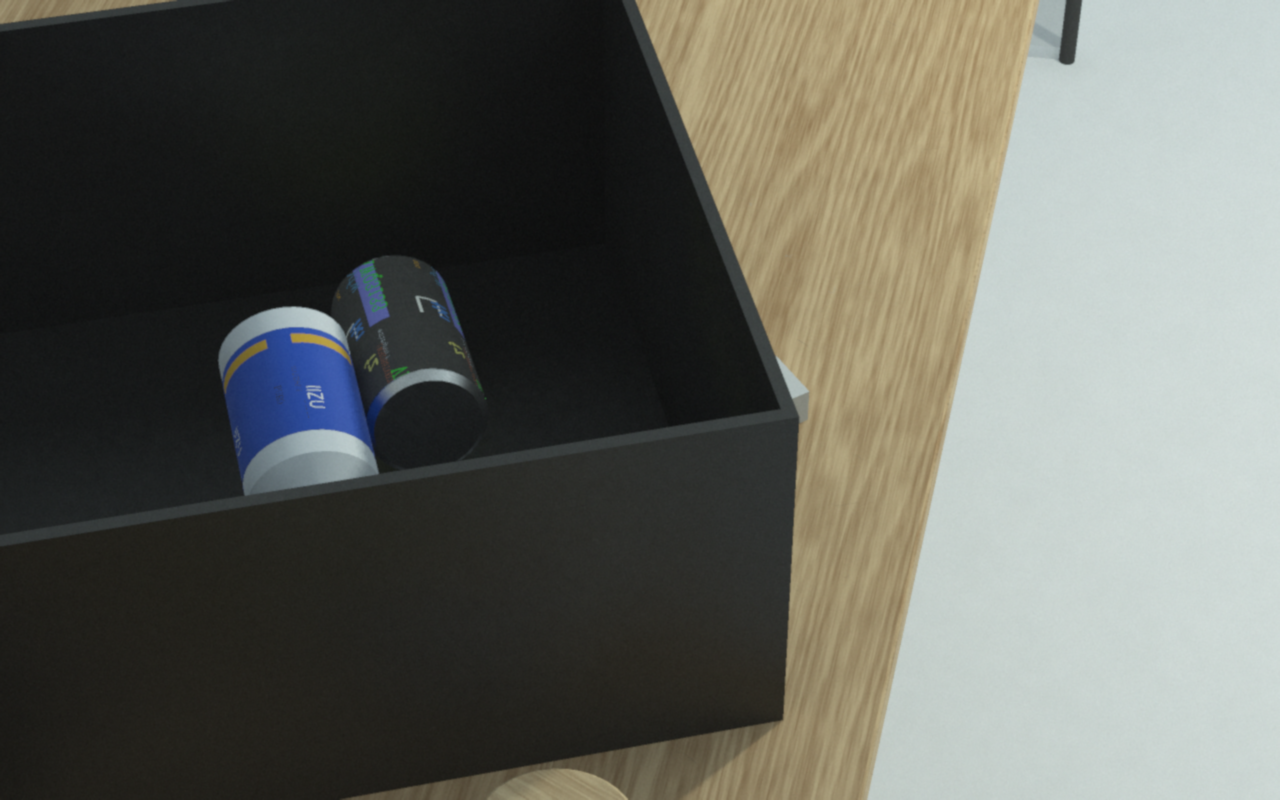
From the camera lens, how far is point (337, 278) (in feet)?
5.982

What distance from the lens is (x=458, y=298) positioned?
1.816 metres

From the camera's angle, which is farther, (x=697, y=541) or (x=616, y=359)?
(x=616, y=359)

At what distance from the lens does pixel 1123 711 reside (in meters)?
2.605

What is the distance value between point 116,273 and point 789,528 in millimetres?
507

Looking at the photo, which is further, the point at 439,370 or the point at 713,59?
the point at 713,59

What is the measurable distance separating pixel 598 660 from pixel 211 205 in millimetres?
419

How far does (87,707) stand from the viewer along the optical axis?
1.451m

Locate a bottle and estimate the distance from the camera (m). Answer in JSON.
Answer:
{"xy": [294, 402], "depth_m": 1.539}

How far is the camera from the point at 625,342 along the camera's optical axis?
1.788 meters

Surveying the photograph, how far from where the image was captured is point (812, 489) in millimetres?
1703

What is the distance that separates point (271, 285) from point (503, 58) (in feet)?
0.677

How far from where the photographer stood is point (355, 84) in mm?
1728

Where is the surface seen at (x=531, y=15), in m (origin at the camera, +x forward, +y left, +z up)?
(1.724, 0.062, 0.220)

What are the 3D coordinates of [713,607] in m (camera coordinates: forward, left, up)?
(1.506, -0.037, -0.104)

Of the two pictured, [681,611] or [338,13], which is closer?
[681,611]

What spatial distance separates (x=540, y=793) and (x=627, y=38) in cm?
46.3

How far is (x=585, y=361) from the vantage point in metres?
1.776
